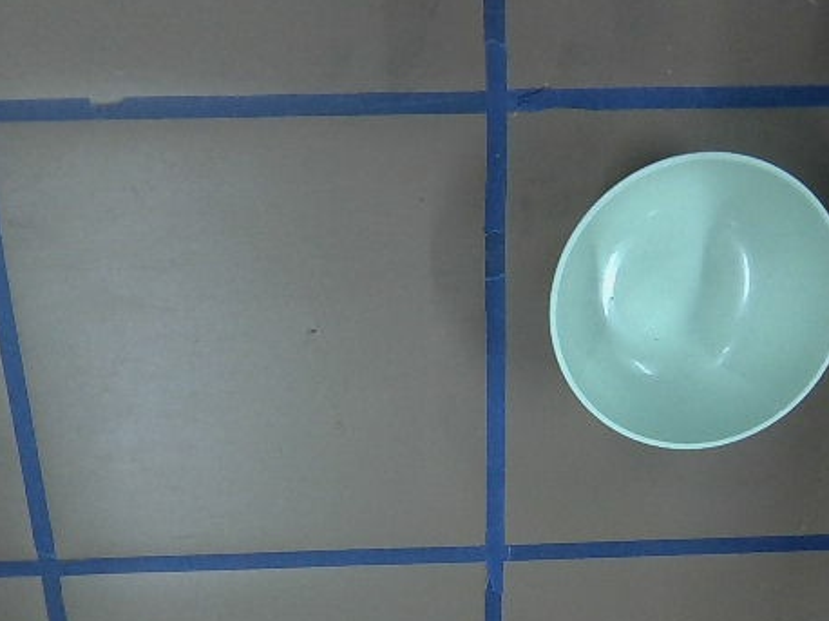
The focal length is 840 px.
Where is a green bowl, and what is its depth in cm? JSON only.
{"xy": [699, 301], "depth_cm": 42.9}
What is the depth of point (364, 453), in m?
0.452
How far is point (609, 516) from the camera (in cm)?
46.9
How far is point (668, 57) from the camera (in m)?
0.398
